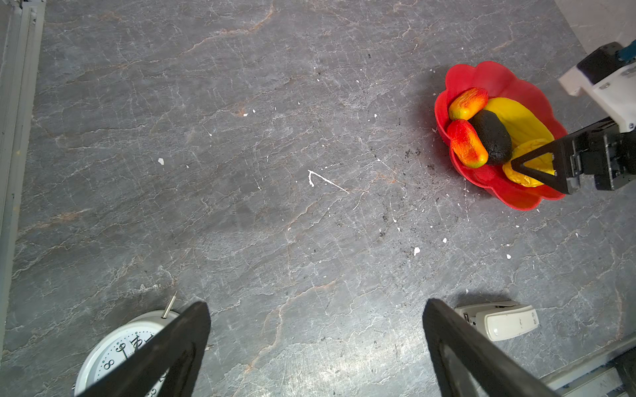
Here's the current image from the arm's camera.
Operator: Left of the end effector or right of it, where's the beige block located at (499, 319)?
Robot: right
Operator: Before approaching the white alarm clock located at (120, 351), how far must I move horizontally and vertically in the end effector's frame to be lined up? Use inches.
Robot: left: 7.2 inches / down: 5.2 inches
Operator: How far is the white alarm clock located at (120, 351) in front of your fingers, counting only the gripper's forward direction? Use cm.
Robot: 6.5 centimetres
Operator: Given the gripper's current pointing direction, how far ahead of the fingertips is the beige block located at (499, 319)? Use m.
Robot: 0.118 metres
